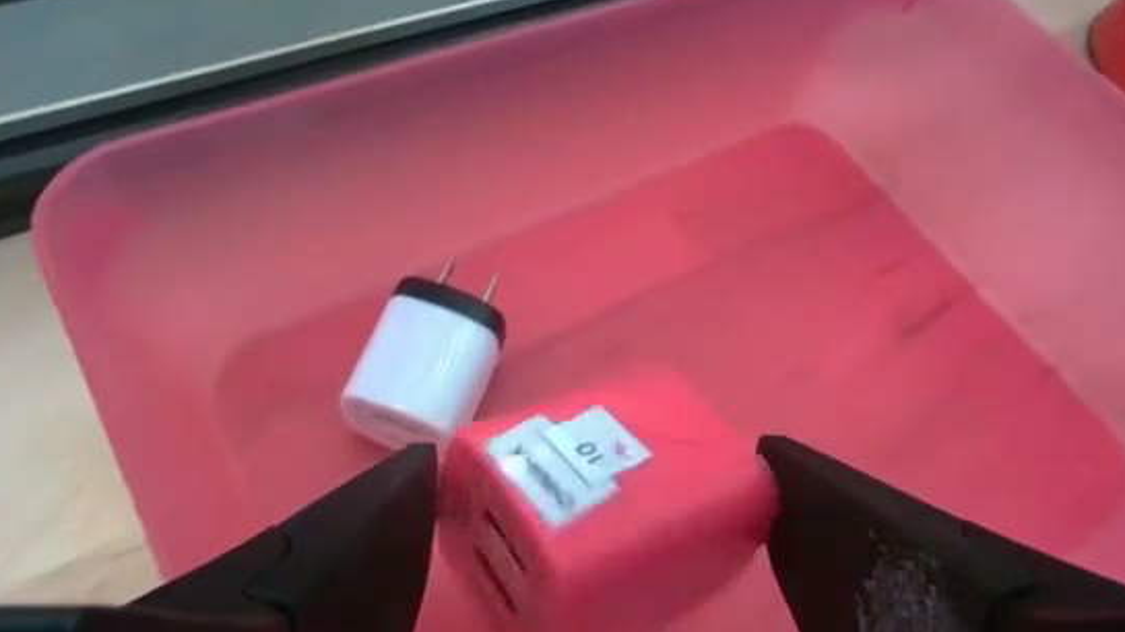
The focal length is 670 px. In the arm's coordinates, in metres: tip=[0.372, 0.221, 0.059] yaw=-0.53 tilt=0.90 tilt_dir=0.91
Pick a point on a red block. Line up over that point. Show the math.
Red block: at (599, 500)
Spot straight below the gripper: (605, 470)
Gap right in the picture ~ -0.006 m
Gap up in the picture ~ -0.012 m
Picture right, in the arm's axes = (cos(yaw), sin(yaw)) = (cos(-0.53), sin(-0.53)) = (0.863, -0.506)
Picture up, in the arm's axes = (-sin(yaw), cos(yaw)) = (0.506, 0.863)
Move = gap right * picture right + gap up * picture up = -0.006 * (0.863, -0.506) + (-0.012) * (0.506, 0.863) = (-0.011, -0.007) m
Target = tip + move = (0.372, 0.221) + (-0.011, -0.007) = (0.361, 0.214) m
Length of the move = sqrt((-0.011)**2 + (-0.007)**2) = 0.013 m
Lined up already (within 0.02 m)? 0.013 < 0.02, so yes
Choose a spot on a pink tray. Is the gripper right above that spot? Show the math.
Pink tray: at (952, 304)
Spot straight below the gripper: (605, 470)
Gap right in the picture ~ 0.143 m
Gap up in the picture ~ 0.094 m
Picture right, in the arm's axes = (cos(yaw), sin(yaw)) = (cos(-0.53), sin(-0.53)) = (0.863, -0.506)
Picture up, in the arm's axes = (-sin(yaw), cos(yaw)) = (0.506, 0.863)
Move = gap right * picture right + gap up * picture up = 0.143 * (0.863, -0.506) + 0.094 * (0.506, 0.863) = (0.171, 0.009) m
Target = tip + move = (0.372, 0.221) + (0.171, 0.009) = (0.543, 0.230) m
Length of the move = sqrt(0.171**2 + 0.009**2) = 0.171 m
Lined up (within 0.02 m)? 0.171 >= 0.02, so no
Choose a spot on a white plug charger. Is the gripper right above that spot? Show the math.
White plug charger: at (420, 364)
Spot straight below the gripper: (605, 470)
Gap right in the picture ~ -0.033 m
Gap up in the picture ~ 0.035 m
Picture right, in the arm's axes = (cos(yaw), sin(yaw)) = (cos(-0.53), sin(-0.53)) = (0.863, -0.506)
Picture up, in the arm's axes = (-sin(yaw), cos(yaw)) = (0.506, 0.863)
Move = gap right * picture right + gap up * picture up = -0.033 * (0.863, -0.506) + 0.035 * (0.506, 0.863) = (-0.011, 0.047) m
Target = tip + move = (0.372, 0.221) + (-0.011, 0.047) = (0.361, 0.268) m
Length of the move = sqrt((-0.011)**2 + 0.047**2) = 0.048 m
Lined up (within 0.02 m)? 0.048 >= 0.02, so no
